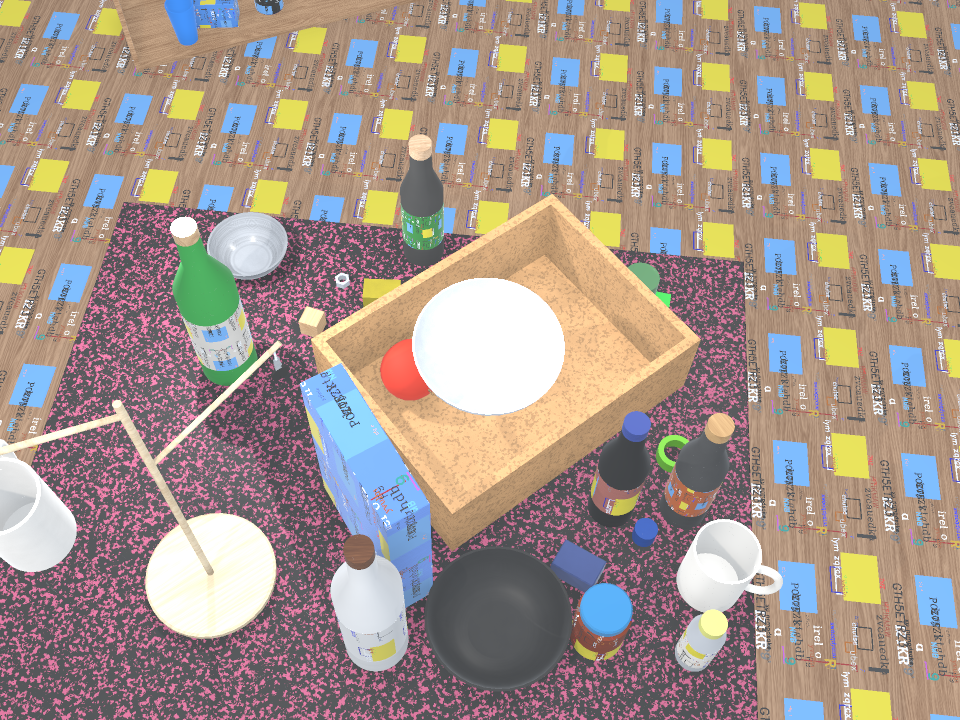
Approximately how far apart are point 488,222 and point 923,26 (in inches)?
53.65

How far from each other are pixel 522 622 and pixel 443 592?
0.341ft

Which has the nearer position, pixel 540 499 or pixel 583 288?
pixel 540 499

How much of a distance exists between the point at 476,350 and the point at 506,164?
4.142 feet

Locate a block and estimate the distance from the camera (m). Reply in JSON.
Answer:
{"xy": [312, 321], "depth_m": 1.482}

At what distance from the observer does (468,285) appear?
142.0 centimetres

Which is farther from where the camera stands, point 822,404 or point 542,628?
point 822,404

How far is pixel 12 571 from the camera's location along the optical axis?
1.32 m

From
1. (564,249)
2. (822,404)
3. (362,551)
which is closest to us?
(362,551)

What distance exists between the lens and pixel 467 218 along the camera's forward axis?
2510mm

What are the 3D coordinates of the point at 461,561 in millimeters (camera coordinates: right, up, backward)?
(-22, -243, -1291)

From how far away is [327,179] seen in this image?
8.401 feet

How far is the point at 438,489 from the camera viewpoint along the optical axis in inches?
49.66

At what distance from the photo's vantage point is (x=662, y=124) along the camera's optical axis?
267.8 centimetres

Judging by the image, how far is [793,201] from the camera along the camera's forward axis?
2.56 meters

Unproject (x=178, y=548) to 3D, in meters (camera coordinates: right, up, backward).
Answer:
(-0.374, -0.234, -1.327)

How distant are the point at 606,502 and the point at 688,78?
175.0 centimetres

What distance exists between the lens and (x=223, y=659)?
4.174 ft
